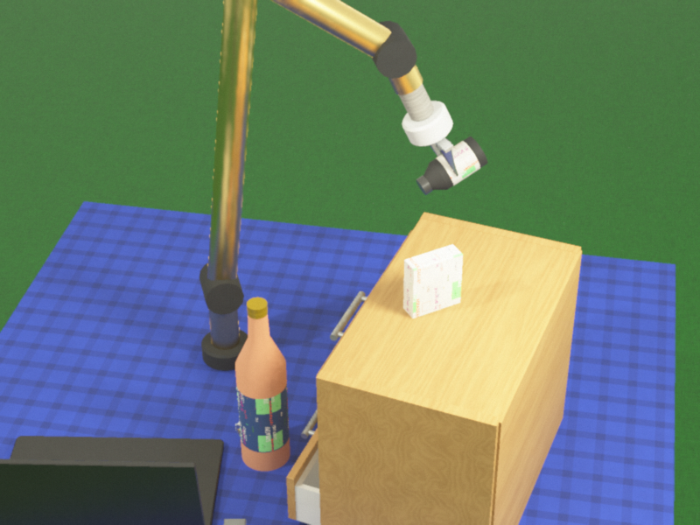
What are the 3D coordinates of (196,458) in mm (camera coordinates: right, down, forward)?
(-240, 305, 2126)

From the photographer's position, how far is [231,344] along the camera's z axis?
229.8 cm

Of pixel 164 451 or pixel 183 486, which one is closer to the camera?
pixel 183 486

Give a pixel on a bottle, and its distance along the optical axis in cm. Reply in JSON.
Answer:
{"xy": [444, 174], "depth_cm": 219.9}

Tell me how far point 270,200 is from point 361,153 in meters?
0.369

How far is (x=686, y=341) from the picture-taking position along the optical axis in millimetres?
3413

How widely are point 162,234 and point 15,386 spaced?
484mm

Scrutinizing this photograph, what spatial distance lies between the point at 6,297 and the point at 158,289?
1217 mm

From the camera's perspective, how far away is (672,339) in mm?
2371

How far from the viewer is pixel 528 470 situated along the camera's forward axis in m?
2.006

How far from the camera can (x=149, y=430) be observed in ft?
7.197

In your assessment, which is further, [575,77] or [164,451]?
[575,77]

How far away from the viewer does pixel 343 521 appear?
1.929m

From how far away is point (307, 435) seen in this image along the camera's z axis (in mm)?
2092

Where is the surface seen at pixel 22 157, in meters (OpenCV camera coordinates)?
(-0.997, -0.321, 4.144)

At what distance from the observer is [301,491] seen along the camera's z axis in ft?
6.469

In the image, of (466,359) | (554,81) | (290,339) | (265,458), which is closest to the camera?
(466,359)

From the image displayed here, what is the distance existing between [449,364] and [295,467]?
0.316 meters
